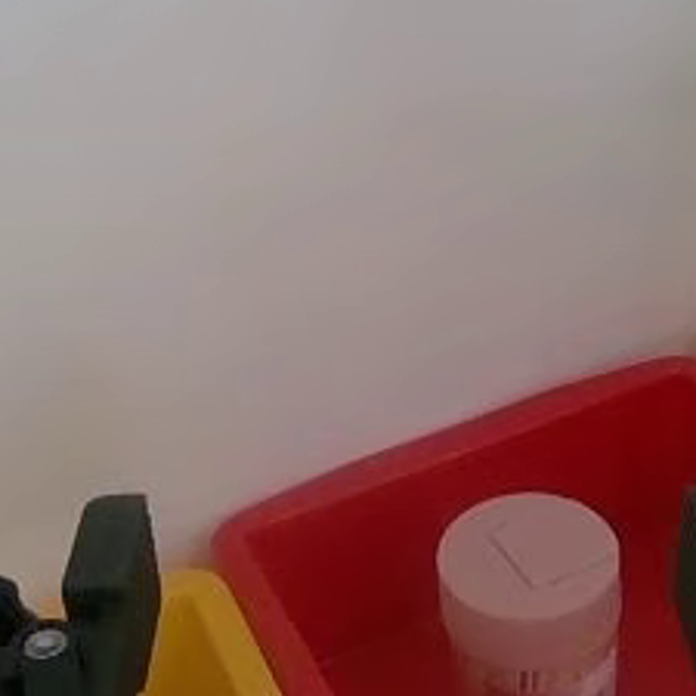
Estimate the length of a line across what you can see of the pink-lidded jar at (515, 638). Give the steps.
Actual size: about 4.7 cm
Endpoints: (450, 638), (620, 638)
Size in the image = 620 - 450 = 170 px
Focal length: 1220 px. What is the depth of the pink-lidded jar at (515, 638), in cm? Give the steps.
Distance from the camera = focal length * actual size / size in the image = 1220 * 4.7 / 170 = 33.7 cm
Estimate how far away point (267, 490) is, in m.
0.381
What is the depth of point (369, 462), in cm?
39.5
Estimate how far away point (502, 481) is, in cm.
40.9
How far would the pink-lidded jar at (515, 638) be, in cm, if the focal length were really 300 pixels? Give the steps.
Distance from the camera = focal length * actual size / size in the image = 300 * 4.7 / 170 = 8.3 cm
